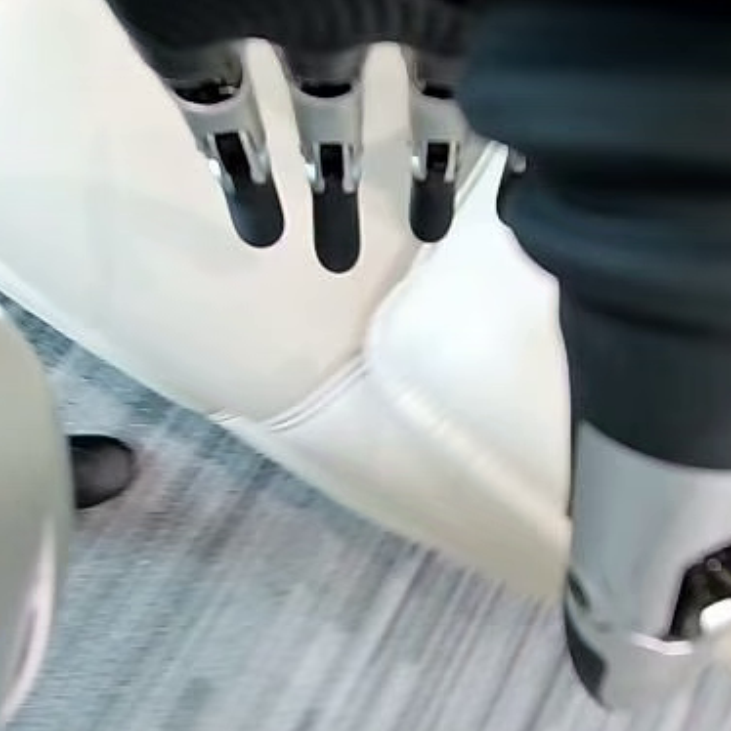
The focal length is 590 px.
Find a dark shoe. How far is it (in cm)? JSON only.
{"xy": [104, 466], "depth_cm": 56.4}
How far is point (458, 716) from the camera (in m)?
0.732
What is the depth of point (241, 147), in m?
0.141
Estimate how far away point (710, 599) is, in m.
0.074
